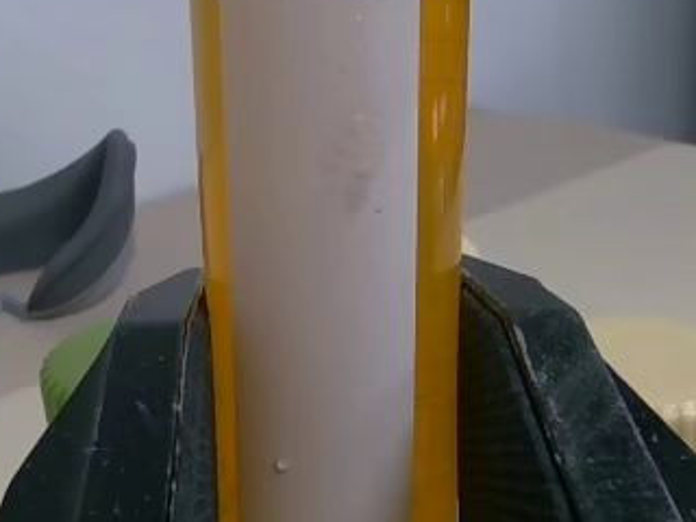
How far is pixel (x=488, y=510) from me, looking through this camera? Approx. 79 millimetres
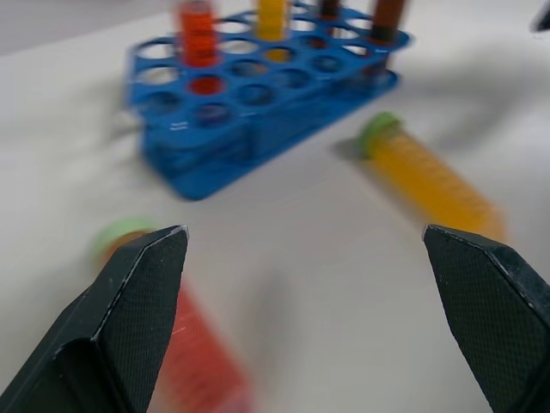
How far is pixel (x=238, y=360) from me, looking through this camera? Approx. 154 millimetres
